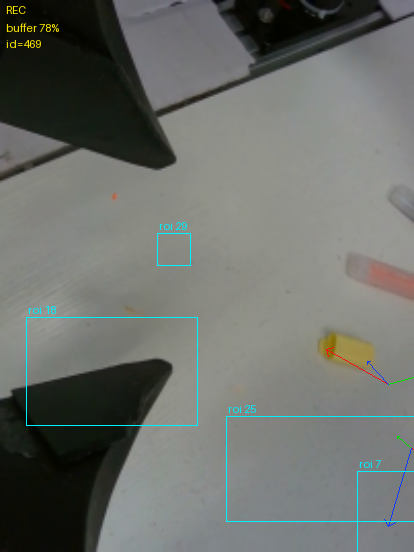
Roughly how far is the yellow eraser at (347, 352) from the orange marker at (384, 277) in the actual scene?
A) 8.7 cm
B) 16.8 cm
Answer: A
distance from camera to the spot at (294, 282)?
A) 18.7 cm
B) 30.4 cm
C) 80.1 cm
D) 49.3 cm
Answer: B
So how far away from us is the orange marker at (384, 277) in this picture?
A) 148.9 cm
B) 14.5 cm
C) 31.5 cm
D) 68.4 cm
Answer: C
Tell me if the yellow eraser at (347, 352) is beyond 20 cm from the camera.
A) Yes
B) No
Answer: A
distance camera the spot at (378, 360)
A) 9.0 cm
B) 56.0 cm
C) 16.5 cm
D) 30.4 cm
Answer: D
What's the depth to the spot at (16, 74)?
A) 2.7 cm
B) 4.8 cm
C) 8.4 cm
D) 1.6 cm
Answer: C
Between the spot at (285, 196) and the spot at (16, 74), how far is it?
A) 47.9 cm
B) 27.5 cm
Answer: B
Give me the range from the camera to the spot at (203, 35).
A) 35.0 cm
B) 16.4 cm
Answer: A
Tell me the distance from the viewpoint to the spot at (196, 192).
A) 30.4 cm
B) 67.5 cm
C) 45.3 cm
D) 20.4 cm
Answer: A
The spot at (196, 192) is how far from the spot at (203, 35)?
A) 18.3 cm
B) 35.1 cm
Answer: A
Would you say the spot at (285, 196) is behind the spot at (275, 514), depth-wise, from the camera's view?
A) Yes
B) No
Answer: A
